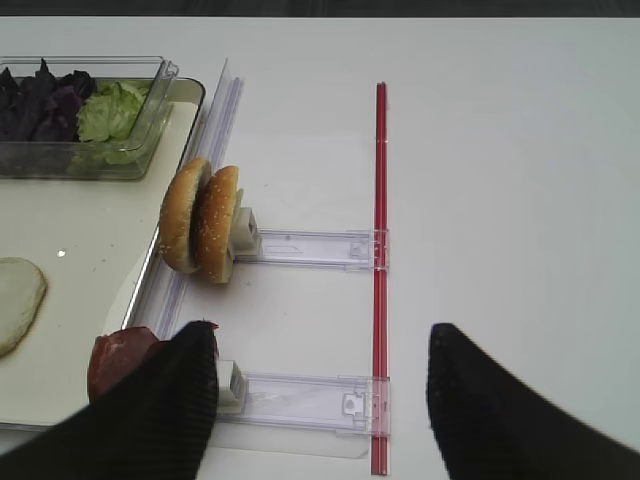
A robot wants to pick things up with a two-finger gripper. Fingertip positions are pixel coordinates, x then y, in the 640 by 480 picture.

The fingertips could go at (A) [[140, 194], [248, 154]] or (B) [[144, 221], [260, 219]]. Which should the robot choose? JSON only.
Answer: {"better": "B", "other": "slips"}

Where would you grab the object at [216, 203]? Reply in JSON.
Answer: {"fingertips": [[149, 233], [252, 202]]}

